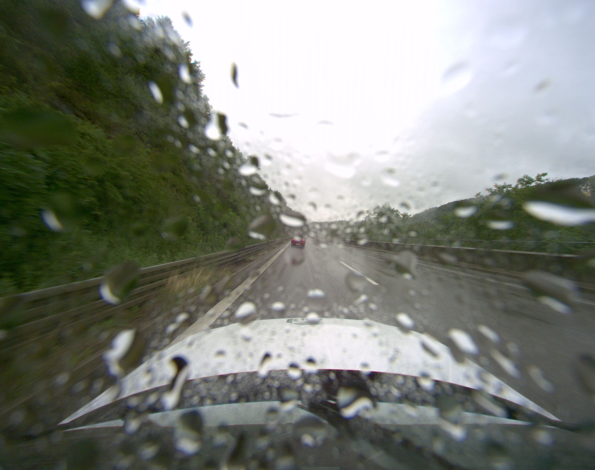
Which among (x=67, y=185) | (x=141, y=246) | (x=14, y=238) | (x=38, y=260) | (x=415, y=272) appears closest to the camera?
(x=14, y=238)

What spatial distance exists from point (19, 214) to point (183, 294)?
2.90 meters

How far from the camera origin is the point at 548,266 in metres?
7.06

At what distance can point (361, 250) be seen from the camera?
74.6ft

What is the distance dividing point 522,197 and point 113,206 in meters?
21.3

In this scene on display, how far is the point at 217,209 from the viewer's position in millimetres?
15199

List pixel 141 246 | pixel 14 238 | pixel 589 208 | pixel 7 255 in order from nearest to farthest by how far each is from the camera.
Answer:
pixel 14 238 < pixel 7 255 < pixel 141 246 < pixel 589 208

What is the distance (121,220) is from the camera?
6.95 meters

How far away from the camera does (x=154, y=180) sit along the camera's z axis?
28.8 ft

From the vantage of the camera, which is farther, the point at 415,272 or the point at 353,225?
the point at 353,225

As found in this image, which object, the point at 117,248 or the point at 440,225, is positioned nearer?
the point at 117,248

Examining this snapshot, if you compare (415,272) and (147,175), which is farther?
(415,272)

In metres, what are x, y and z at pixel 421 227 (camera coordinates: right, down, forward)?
(23.70, -1.21, 44.07)

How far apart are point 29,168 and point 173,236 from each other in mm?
5117

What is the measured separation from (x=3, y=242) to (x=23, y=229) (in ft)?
1.33

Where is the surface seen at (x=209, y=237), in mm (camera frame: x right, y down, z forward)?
(-5707, 209, 13749)

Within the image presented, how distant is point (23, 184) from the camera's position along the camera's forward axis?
3.53 meters

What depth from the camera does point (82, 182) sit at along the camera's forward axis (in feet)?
17.3

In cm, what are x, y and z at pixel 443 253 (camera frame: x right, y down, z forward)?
(784, 105, 1232)

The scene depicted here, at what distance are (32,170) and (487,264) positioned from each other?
46.1 feet

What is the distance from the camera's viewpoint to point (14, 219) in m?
3.66

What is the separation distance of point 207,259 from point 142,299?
3.24m

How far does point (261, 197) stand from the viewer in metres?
54.9
